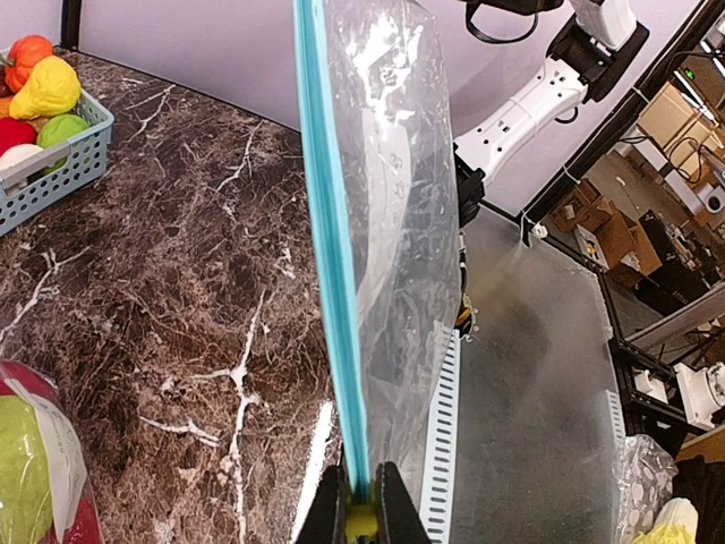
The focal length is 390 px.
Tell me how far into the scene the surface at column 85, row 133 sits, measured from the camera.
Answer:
31.6 centimetres
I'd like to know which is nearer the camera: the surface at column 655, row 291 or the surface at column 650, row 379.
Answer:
the surface at column 650, row 379
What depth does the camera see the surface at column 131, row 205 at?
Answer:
39.2 centimetres
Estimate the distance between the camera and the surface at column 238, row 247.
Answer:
42.3 centimetres
